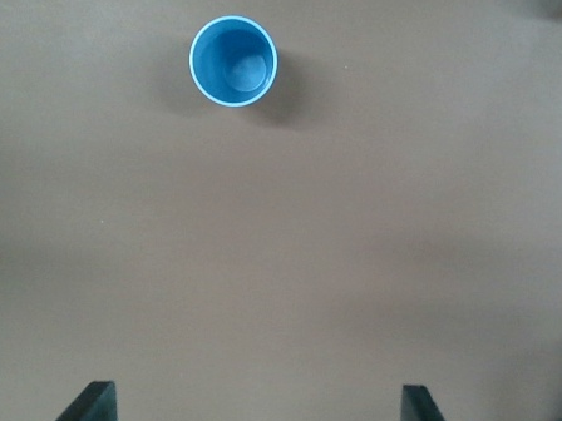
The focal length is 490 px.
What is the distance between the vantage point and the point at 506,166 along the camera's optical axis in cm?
55.9

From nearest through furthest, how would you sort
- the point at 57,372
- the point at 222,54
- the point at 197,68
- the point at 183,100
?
the point at 197,68 → the point at 222,54 → the point at 183,100 → the point at 57,372

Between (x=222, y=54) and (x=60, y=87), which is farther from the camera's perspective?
(x=60, y=87)

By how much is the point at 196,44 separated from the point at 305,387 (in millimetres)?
442

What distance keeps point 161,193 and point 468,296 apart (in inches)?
15.63

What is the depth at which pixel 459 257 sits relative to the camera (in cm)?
58.6

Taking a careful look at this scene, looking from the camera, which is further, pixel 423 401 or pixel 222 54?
pixel 222 54

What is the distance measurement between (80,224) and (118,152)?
0.102 meters

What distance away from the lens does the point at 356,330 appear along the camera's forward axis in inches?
24.05

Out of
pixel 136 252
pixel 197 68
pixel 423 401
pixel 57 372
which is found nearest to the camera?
pixel 423 401

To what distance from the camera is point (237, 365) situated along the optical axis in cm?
62.7

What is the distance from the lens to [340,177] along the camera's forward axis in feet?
1.864

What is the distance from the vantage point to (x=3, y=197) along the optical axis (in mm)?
586

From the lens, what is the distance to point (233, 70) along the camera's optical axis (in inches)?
21.35

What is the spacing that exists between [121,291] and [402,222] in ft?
1.169

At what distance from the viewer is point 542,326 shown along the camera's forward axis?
603 millimetres

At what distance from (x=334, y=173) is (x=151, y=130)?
216 mm

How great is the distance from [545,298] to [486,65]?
29.7cm

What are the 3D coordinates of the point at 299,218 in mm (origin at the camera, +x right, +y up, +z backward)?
(22, -10, -581)

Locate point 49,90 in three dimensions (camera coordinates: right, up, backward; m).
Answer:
(-0.261, 0.135, -0.556)

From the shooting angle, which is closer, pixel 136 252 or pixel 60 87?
pixel 60 87

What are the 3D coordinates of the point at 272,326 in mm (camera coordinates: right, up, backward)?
(-10, -147, -613)

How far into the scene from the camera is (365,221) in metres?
0.579
